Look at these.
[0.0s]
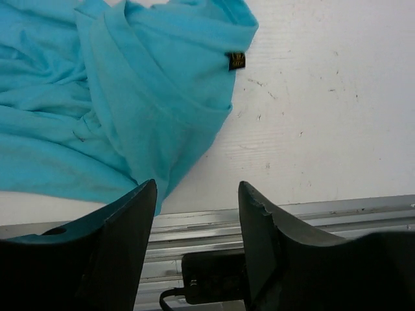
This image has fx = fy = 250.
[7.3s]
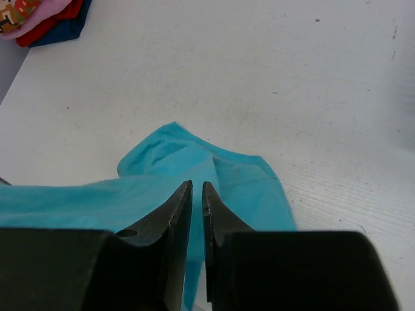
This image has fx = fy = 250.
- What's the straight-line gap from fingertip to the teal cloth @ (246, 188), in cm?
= 22.7
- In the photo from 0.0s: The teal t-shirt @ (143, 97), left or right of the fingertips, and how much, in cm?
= 4.9 left
